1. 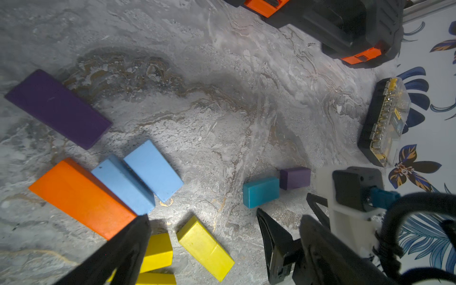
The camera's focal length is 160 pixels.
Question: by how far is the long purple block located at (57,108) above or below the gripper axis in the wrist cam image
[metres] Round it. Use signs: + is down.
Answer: -0.05

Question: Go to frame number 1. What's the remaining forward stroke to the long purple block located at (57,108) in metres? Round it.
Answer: 0.06

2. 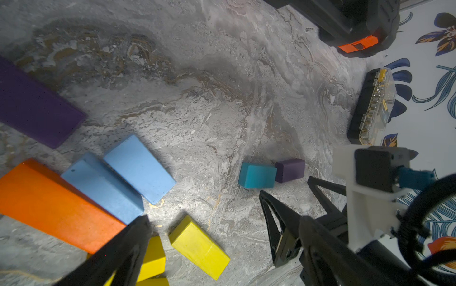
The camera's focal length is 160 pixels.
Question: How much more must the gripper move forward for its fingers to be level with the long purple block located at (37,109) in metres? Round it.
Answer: 0.04

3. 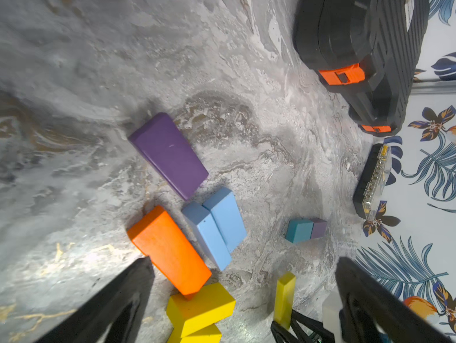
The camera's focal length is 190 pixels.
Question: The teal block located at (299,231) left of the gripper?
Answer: no

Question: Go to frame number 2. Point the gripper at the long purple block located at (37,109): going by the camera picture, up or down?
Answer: up

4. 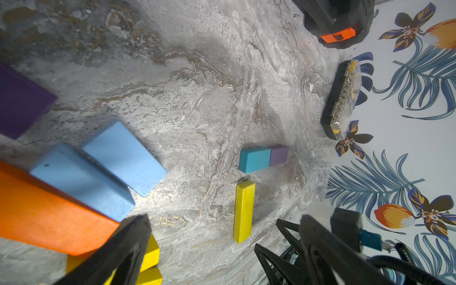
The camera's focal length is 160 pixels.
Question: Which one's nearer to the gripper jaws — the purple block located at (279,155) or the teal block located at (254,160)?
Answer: teal block

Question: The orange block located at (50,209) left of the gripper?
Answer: yes

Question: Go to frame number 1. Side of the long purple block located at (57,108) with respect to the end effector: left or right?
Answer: left

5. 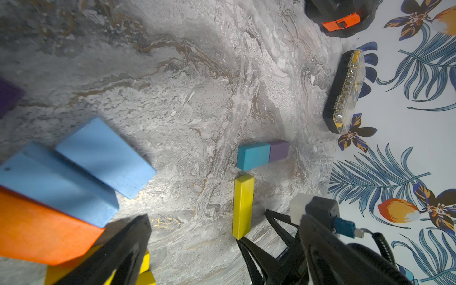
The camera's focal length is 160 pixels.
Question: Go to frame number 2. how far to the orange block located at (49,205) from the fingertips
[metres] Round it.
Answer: 0.12

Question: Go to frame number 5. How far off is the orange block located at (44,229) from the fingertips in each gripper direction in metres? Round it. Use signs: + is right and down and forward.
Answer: [-0.11, +0.00, +0.00]

